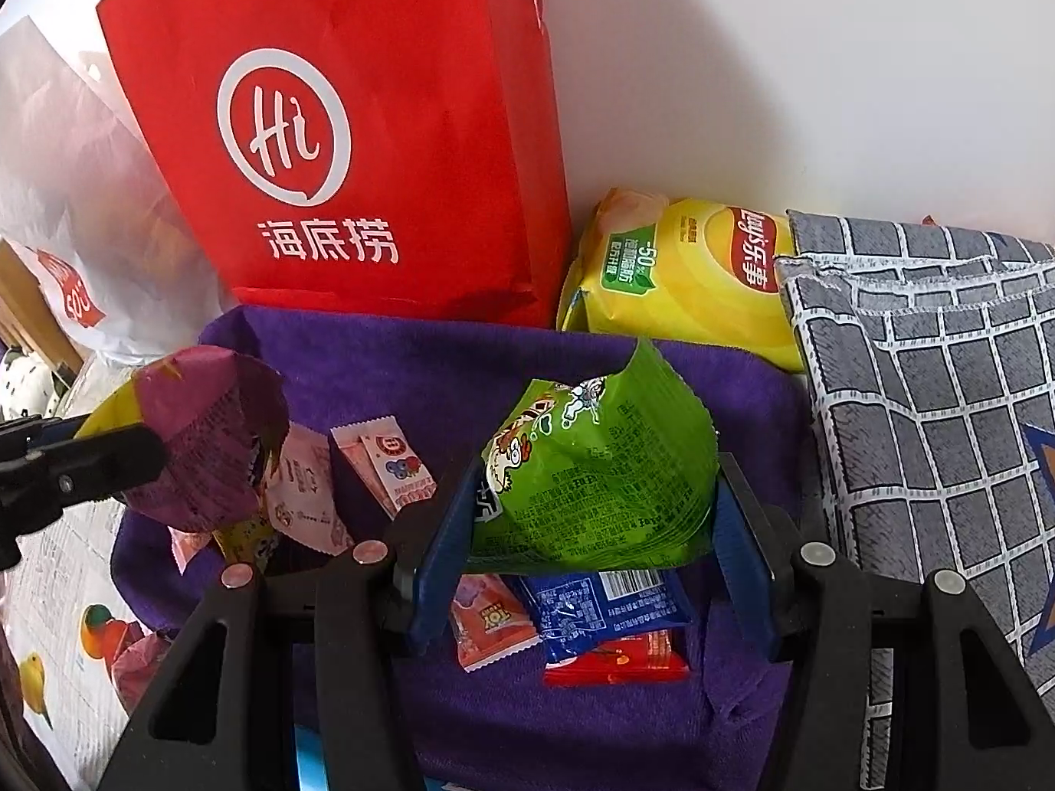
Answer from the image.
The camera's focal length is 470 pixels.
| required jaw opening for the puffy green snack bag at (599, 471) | 5 centimeters |
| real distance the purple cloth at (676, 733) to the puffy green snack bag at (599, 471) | 14 centimeters |
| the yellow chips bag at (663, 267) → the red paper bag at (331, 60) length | 19 centimeters |
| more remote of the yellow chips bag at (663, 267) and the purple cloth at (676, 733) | The yellow chips bag |
